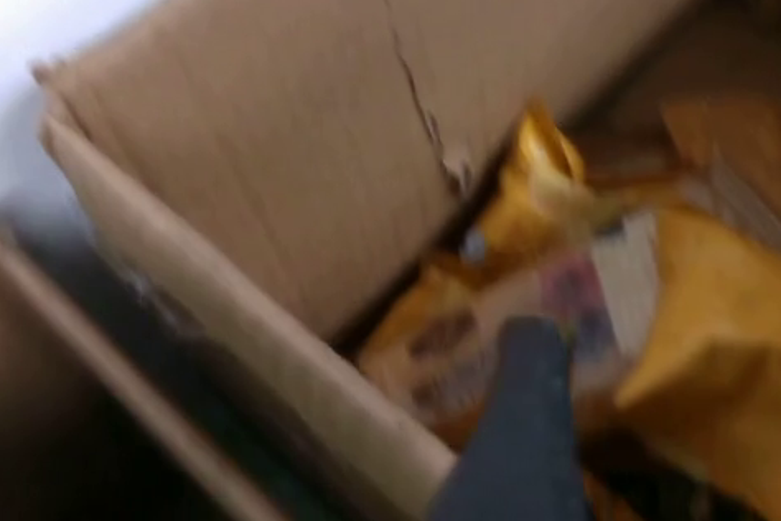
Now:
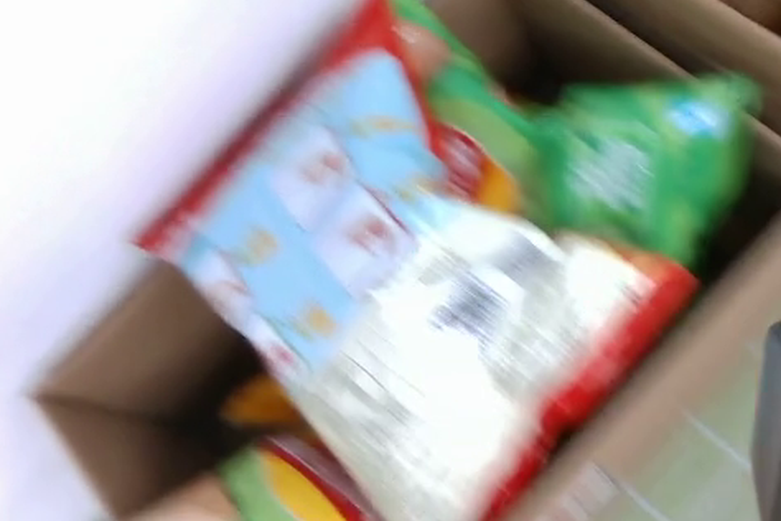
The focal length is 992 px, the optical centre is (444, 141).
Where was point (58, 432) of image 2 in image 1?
out of view
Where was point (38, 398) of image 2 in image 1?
out of view
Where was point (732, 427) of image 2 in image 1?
out of view
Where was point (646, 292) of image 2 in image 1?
out of view
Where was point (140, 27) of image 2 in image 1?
out of view
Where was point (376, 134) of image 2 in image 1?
out of view
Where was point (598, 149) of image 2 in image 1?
out of view
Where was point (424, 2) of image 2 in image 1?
out of view
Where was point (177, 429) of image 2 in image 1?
out of view
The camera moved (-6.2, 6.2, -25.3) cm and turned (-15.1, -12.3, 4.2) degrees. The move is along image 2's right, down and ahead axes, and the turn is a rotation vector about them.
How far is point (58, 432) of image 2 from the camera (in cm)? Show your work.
Same point in image 1: out of view, so can't triangulate
Depth: about 44.8 cm
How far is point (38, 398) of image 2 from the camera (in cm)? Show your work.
Same point in image 1: out of view, so can't triangulate
Depth: about 46.1 cm
